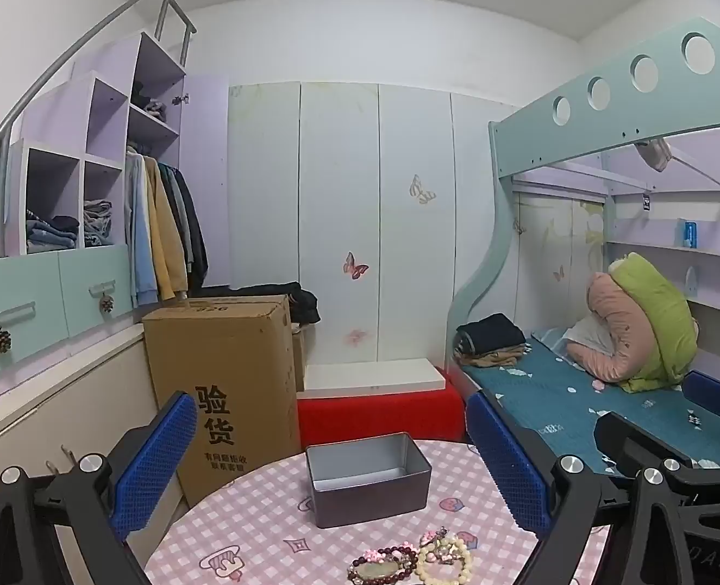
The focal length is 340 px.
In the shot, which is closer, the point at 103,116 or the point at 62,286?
the point at 62,286

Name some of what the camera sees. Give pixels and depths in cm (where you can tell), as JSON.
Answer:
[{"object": "brown cardboard box", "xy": [230, 376], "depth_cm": 94.6}, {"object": "white board", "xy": [374, 377], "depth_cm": 154.8}, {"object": "low red bench", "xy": [379, 414], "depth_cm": 141.4}, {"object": "pale wardrobe", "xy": [360, 197], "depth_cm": 162.9}, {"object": "bunk bed", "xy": [626, 99]}]

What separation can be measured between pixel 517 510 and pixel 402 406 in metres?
1.431

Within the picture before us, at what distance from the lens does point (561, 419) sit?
0.988 meters

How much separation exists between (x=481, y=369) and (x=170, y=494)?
56.84 inches

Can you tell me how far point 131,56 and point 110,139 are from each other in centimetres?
37.1

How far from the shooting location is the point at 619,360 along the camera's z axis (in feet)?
3.745

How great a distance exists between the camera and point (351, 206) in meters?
1.632

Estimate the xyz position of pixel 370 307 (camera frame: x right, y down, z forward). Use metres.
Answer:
(0.056, 0.079, 1.727)

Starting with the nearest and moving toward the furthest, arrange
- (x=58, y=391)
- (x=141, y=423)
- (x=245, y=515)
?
(x=245, y=515) < (x=58, y=391) < (x=141, y=423)

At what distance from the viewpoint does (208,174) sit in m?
1.449

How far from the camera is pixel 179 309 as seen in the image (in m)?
0.992

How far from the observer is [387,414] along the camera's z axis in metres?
1.419

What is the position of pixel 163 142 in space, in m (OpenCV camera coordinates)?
(-0.974, -0.770, 1.368)

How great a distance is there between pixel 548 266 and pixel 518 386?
864 mm

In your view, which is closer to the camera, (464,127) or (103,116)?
(103,116)

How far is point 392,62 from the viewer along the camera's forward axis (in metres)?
1.530

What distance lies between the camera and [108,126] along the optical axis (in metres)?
0.886
